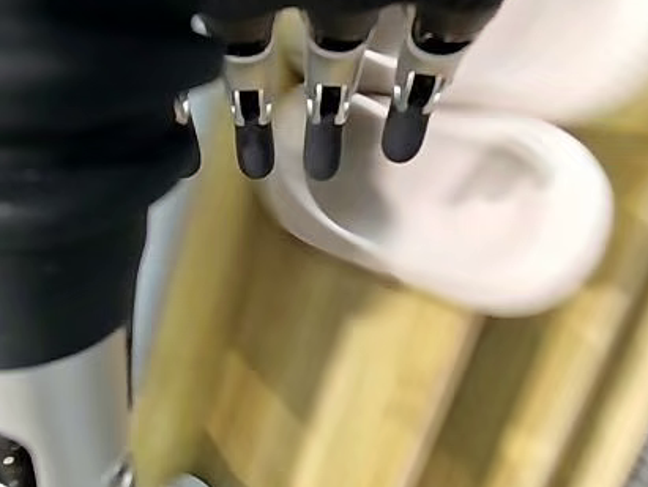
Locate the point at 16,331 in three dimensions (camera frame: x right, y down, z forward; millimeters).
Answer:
(-36, 10, 52)

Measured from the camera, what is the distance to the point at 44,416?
0.198ft

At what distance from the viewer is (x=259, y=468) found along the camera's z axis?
0.388 metres

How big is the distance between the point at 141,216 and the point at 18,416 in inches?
1.23

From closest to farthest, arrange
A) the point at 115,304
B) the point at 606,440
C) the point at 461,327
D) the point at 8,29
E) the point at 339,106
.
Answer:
the point at 8,29 < the point at 115,304 < the point at 339,106 < the point at 461,327 < the point at 606,440

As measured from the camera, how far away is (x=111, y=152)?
0.169 feet

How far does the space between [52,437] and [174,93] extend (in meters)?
0.049

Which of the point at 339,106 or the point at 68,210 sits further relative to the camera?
the point at 339,106

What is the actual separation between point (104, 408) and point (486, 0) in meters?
0.085

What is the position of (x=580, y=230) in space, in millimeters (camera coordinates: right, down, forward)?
(106, -5, 236)

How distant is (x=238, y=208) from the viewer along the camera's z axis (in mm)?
399

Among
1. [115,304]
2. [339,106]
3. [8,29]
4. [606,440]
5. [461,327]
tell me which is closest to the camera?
[8,29]

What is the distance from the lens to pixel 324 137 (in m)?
0.220

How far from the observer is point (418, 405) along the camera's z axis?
29.8cm

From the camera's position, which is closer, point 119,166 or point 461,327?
point 119,166

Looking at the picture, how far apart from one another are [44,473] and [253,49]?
156 mm

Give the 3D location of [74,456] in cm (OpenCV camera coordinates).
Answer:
(-3.6, 3.1, 6.7)

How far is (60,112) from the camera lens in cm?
4.6

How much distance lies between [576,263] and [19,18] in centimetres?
23.8

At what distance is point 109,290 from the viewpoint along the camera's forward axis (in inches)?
2.31

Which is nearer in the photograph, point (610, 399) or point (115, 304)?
point (115, 304)

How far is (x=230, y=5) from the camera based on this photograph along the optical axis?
74 mm

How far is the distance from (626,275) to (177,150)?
0.394 metres
